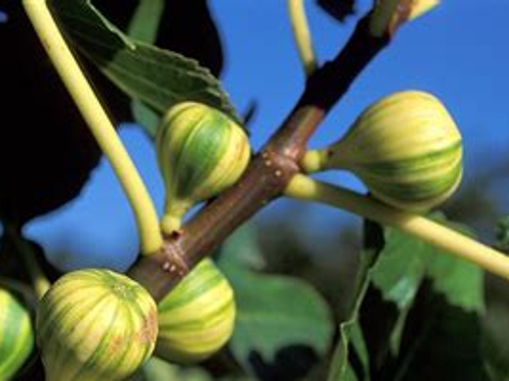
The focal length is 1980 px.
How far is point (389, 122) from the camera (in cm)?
58.7
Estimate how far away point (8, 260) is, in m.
0.710
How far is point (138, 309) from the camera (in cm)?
54.9
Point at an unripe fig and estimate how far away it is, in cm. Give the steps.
Position in the image: (399, 151)
Opposite edges: (307, 153), (460, 153)
Span in the image = 460 - 307 = 153 px
True span: about 4.5 cm
Distance from the camera = focal length * true span / span in the image = 1980 * 4.5 / 153 = 58.2 cm
